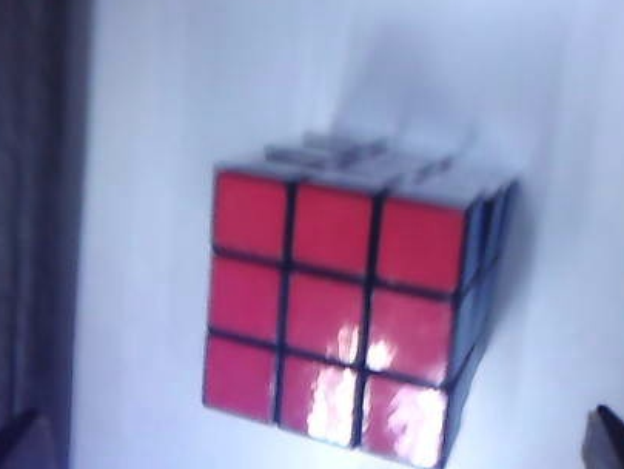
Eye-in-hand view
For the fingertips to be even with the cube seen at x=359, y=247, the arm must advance 49mm.
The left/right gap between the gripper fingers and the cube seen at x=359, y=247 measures 3mm to the right.
